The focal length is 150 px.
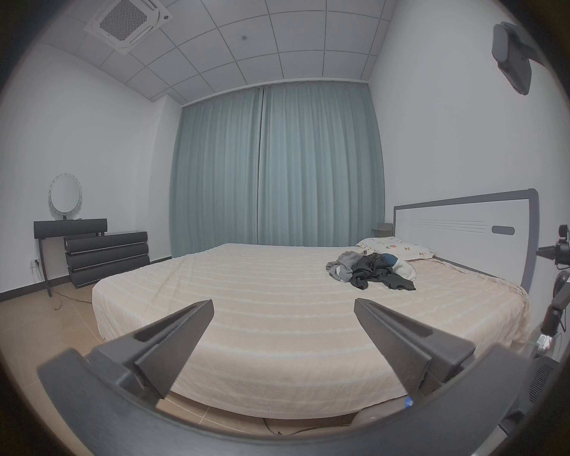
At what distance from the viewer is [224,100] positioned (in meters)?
2.037

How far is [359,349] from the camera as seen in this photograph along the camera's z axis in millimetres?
282

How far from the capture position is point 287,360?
0.907ft

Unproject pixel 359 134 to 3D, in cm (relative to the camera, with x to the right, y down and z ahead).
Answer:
(104.0, -128.6, 179.0)

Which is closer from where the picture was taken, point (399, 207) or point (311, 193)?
point (399, 207)

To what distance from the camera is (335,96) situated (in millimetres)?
1792

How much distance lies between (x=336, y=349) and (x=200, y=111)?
3380mm

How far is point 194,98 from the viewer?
202.7cm

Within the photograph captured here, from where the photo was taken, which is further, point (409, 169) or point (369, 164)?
point (369, 164)

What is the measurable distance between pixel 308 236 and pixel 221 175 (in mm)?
1498

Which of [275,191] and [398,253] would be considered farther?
[275,191]

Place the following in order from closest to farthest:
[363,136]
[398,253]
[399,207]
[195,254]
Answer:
[398,253]
[195,254]
[399,207]
[363,136]

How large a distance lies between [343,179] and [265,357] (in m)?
1.993

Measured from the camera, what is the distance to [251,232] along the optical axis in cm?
205.0

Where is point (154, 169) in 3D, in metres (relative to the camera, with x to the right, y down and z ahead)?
(-2.024, -0.908, 1.877)

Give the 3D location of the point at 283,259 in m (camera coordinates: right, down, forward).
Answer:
(0.001, 0.235, 1.128)

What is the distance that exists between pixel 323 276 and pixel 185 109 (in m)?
3.526

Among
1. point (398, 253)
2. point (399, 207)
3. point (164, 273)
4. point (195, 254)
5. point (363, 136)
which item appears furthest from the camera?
point (363, 136)

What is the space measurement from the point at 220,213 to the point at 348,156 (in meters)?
1.931

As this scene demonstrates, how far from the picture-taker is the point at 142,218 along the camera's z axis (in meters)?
1.829

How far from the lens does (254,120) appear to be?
197.6 cm

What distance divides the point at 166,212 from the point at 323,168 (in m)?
2.560

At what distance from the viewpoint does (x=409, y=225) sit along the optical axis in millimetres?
1233
